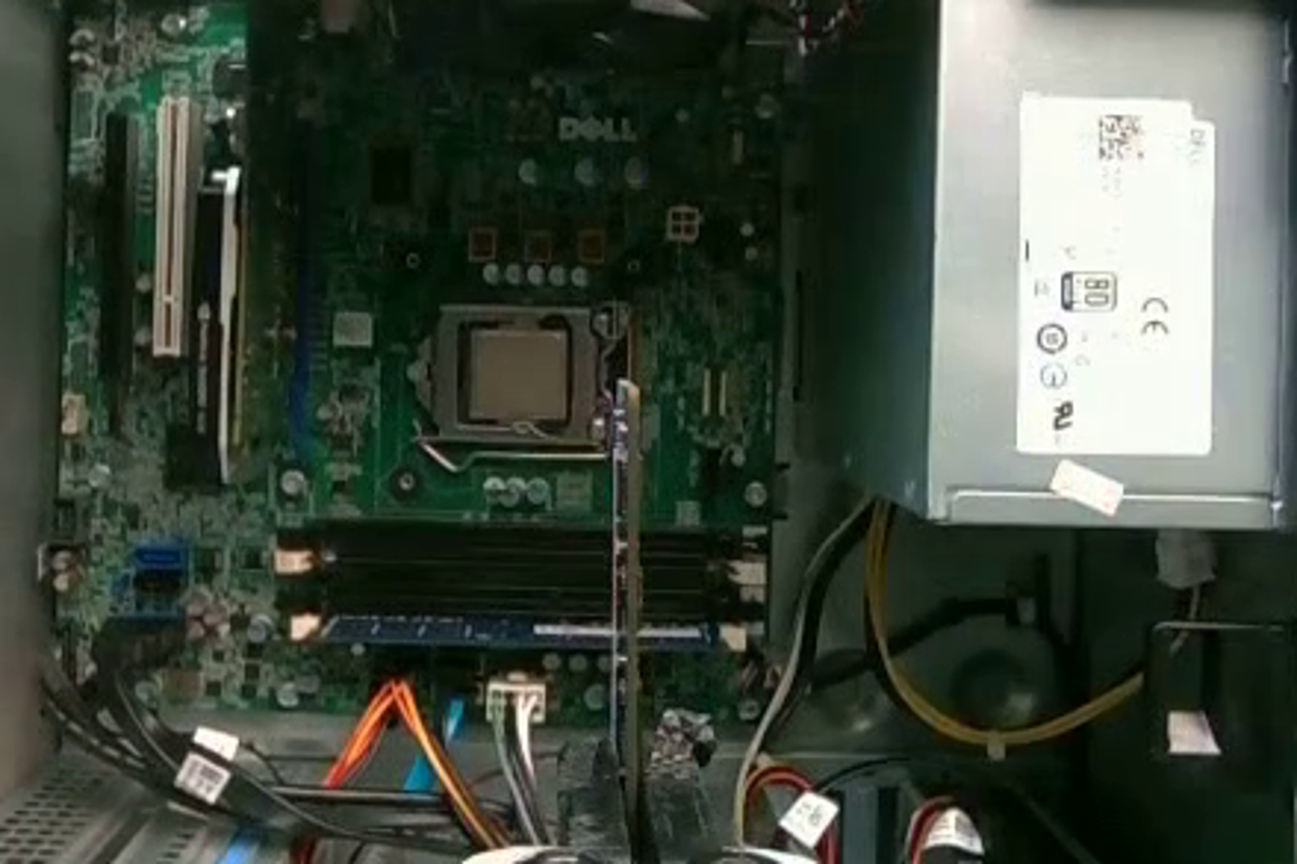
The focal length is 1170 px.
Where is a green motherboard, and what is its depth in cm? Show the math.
Location: (443, 252)
Opposite edges: (66, 346), (779, 378)
Apparent size = √((779 - 66)² + (378 - 346)²) = 714 px
Physical size ≈ 24.2 cm
Depth = focal length × physical size / apparent size = 1170 × 24.2 / 714 = 39.7 cm
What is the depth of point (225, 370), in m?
0.327
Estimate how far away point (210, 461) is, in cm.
33.0
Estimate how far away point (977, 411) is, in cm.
25.5
